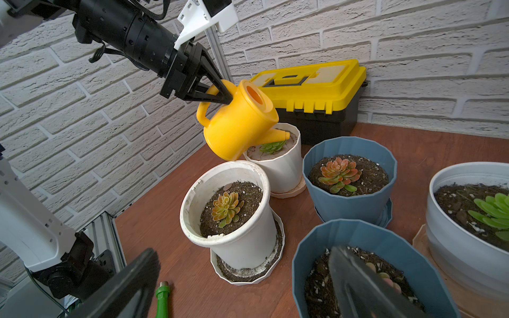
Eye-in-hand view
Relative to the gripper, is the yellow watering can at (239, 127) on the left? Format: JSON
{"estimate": true}
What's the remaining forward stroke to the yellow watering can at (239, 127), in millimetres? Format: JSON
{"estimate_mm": 241}
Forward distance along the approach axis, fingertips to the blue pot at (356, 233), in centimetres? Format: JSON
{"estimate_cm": 10.7}
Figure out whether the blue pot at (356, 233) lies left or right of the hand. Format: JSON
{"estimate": "right"}
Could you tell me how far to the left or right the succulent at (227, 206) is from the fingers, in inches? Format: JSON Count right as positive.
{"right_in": -1.5}
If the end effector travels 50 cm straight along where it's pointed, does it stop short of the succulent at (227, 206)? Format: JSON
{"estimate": false}
